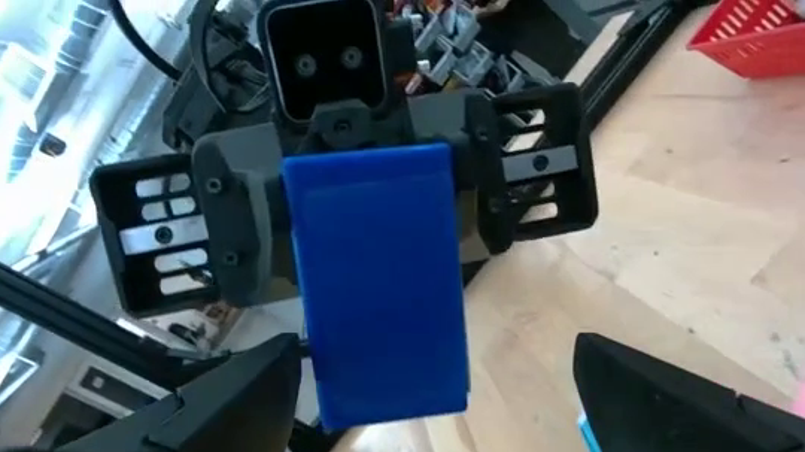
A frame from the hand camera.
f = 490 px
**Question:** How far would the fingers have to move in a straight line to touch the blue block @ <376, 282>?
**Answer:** 2.1 centimeters

